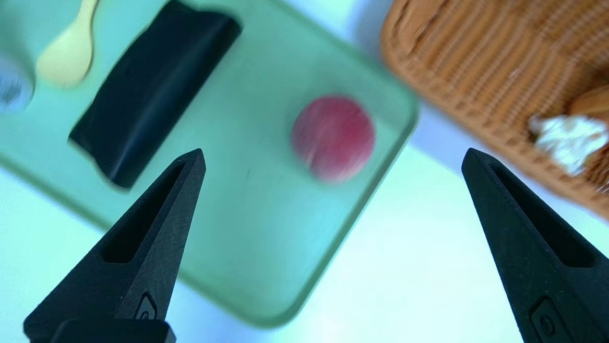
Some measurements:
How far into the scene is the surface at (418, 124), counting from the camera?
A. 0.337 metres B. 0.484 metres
A
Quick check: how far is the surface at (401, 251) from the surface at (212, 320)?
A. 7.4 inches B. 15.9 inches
A
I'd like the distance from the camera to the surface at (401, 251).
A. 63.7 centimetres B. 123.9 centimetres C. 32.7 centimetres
C
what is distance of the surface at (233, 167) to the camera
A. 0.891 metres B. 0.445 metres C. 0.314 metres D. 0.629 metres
C
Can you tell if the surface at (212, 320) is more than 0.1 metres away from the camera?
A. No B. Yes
B
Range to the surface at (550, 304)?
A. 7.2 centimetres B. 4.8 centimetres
A
